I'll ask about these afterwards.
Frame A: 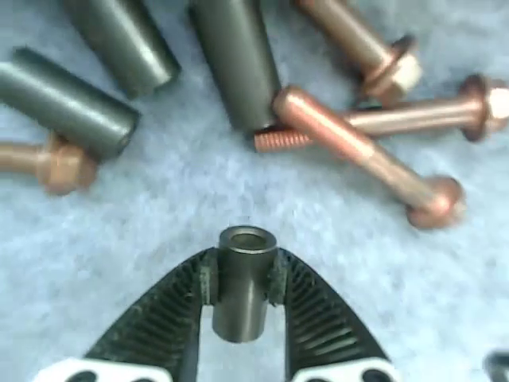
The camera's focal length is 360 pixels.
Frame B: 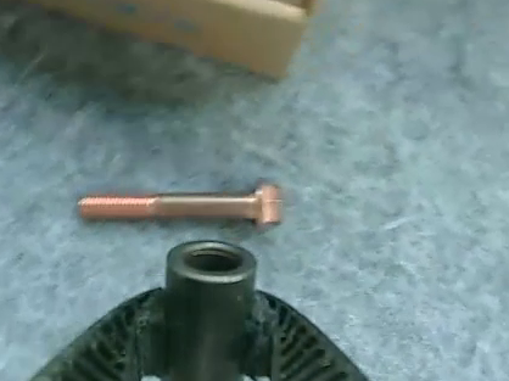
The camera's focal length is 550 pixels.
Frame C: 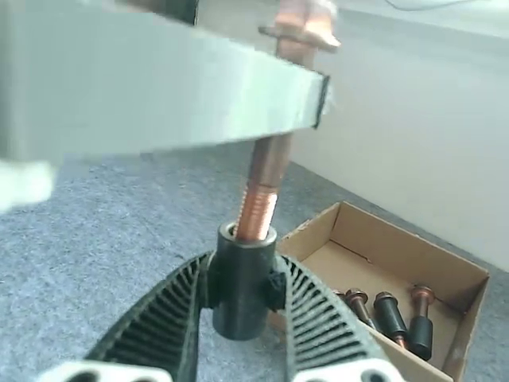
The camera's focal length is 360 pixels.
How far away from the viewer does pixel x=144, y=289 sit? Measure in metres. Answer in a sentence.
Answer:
Pixel x=144, y=289 sits 0.296m from the camera.
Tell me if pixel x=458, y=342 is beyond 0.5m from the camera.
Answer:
No
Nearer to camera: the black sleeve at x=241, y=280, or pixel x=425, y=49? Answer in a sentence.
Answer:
Of the black sleeve at x=241, y=280 and pixel x=425, y=49, the lower depth value goes to the black sleeve at x=241, y=280.
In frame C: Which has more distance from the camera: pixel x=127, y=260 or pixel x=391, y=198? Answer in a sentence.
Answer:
Comparing how far pixel x=391, y=198 and pixel x=127, y=260 are from the camera, the farther is pixel x=391, y=198.
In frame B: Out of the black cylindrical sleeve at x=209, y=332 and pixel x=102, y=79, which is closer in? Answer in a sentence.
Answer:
Of the black cylindrical sleeve at x=209, y=332 and pixel x=102, y=79, the camera is closer to the black cylindrical sleeve at x=209, y=332.
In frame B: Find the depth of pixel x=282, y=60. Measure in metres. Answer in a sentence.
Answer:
Pixel x=282, y=60 sits 0.196m from the camera.
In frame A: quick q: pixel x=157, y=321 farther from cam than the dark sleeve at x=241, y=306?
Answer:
No
